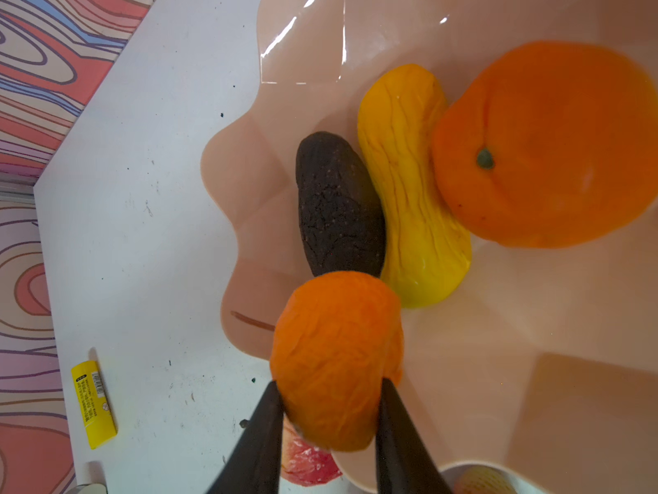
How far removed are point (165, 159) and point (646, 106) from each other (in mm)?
359

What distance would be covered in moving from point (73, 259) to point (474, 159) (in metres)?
0.54

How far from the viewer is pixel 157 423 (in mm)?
305

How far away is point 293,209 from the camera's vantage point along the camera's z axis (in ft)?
0.62

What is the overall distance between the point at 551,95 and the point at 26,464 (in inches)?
27.55

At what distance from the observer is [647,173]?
0.08 metres

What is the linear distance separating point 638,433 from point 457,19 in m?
0.18

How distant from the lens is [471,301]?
5.96 inches

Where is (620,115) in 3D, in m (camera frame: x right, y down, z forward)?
(0.082, -0.035, 0.080)

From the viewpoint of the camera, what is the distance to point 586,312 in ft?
0.40

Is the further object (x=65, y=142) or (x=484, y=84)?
(x=65, y=142)

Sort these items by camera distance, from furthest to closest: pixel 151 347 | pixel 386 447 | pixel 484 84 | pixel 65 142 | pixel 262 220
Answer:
pixel 65 142 → pixel 151 347 → pixel 262 220 → pixel 484 84 → pixel 386 447

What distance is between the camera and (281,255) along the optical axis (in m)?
0.18

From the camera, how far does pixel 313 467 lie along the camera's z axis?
16.4cm

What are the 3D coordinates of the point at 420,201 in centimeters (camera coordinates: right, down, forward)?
(4.3, -2.0, 13.1)

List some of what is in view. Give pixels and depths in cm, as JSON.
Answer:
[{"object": "small orange", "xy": [337, 342], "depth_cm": 8.1}]

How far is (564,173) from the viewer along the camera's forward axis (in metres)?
0.09

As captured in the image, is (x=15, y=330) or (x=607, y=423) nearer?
(x=607, y=423)
